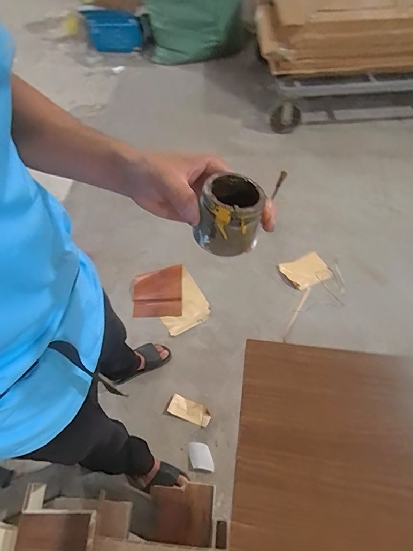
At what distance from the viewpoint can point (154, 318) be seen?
4.883 ft

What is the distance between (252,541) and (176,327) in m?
1.090

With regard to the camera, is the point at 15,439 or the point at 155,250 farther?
the point at 155,250

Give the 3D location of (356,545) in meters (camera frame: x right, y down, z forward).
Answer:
(0.173, 0.310, 0.392)

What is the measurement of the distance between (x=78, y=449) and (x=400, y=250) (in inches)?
64.58

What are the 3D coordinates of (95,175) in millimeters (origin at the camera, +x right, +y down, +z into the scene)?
(-129, -116, 396)

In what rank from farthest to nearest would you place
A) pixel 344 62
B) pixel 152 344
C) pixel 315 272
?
pixel 344 62, pixel 315 272, pixel 152 344

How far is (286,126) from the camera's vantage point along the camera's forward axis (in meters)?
2.056

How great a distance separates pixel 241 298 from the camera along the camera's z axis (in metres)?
1.498

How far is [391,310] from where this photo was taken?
58.88 inches

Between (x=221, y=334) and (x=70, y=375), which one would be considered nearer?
(x=70, y=375)

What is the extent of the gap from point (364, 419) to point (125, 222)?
1.576 metres

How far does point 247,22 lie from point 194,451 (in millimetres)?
2408

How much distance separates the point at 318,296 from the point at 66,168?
1.306 metres

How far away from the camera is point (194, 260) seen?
5.522 feet

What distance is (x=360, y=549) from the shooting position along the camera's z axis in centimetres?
39.0

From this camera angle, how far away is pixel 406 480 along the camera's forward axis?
424mm

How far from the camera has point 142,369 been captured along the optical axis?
1.354 meters

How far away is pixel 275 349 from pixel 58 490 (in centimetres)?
74.6

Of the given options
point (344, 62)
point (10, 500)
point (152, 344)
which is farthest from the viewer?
point (344, 62)

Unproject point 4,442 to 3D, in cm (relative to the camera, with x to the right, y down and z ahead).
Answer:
(-25.9, 21.4, 43.8)

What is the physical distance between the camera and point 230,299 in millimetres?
1507

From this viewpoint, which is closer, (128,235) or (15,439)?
(15,439)
